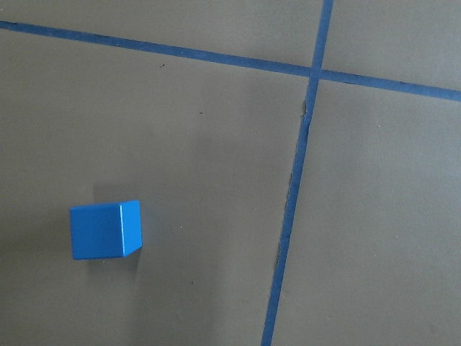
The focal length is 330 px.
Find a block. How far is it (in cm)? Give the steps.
Location: (106, 228)
Edge pixels: (70, 232), (140, 227)
Size in the image = sqrt((140 - 70)^2 + (232 - 227)^2) = 70 px
Actual size ≈ 6.4 cm
Distance = focal length * actual size / size in the image = 330 * 6.4 / 70 = 30.2 cm
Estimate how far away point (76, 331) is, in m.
0.355
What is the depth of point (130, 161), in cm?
35.4
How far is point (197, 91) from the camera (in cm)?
35.0
